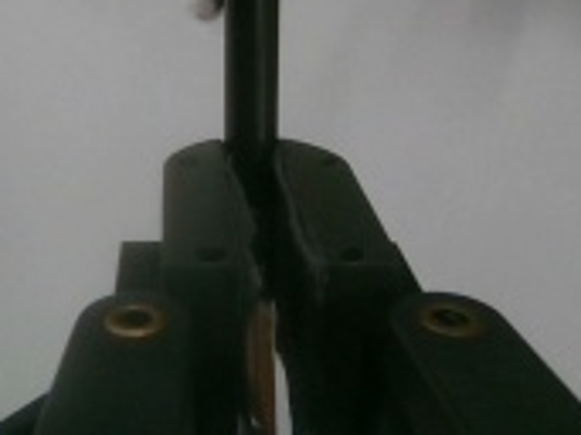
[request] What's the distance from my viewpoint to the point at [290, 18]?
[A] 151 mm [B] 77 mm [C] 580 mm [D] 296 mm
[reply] D
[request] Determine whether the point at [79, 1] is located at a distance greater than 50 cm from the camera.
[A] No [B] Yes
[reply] A
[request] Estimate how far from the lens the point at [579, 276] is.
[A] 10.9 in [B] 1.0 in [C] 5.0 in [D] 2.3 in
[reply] A
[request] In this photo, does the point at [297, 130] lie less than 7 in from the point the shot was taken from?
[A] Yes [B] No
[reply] B
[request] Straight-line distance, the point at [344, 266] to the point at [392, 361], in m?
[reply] 0.011 m
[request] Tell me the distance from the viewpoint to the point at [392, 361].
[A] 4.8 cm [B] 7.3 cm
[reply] B
